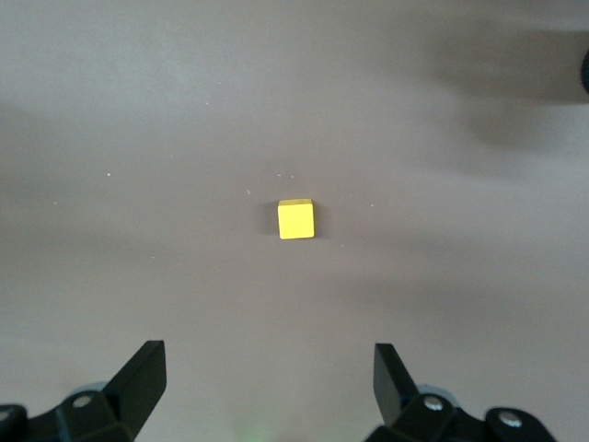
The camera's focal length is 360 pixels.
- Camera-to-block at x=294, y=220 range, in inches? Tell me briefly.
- About 20.0 in.
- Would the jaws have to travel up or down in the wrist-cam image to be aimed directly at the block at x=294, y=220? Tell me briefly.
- In the picture, up.
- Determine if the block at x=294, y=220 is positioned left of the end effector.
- nope
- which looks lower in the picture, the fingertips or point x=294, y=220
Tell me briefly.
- The fingertips are lower in the picture.
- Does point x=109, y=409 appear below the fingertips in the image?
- Yep.
